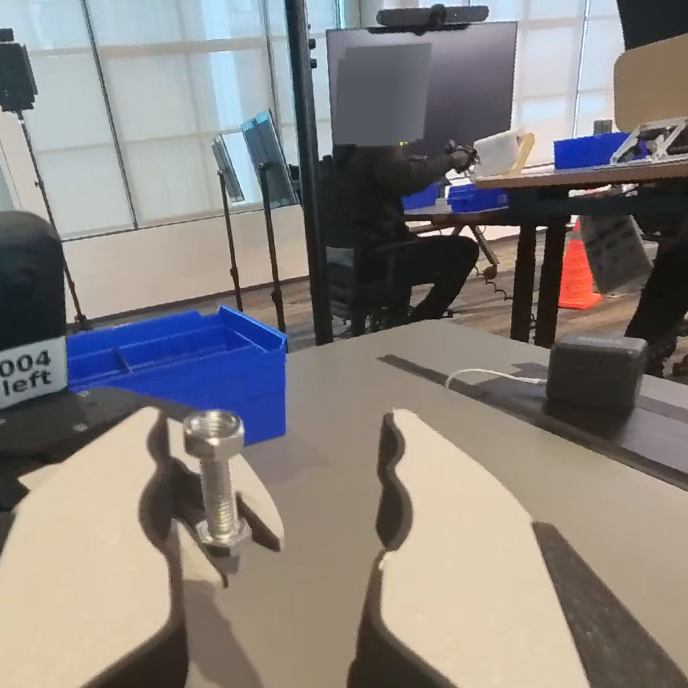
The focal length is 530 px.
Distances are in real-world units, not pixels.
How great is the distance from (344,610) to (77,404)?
19.2 centimetres

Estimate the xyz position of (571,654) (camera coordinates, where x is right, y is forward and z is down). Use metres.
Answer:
(0.030, 0.066, 0.041)

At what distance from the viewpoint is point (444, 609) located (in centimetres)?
7.1

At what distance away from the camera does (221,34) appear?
502.2 cm

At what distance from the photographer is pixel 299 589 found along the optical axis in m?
0.310

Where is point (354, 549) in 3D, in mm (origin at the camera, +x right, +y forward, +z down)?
(7, 348, 144)

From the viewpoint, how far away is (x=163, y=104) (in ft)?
16.017

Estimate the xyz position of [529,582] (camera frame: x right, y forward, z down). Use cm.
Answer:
(2.8, 7.8, 3.7)

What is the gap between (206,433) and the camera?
0.460 ft

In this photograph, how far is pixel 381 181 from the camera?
2502mm

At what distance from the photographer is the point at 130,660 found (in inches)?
2.23

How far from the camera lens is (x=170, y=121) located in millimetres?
4932

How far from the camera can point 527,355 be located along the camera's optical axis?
0.712 meters

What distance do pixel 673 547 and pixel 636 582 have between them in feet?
0.157
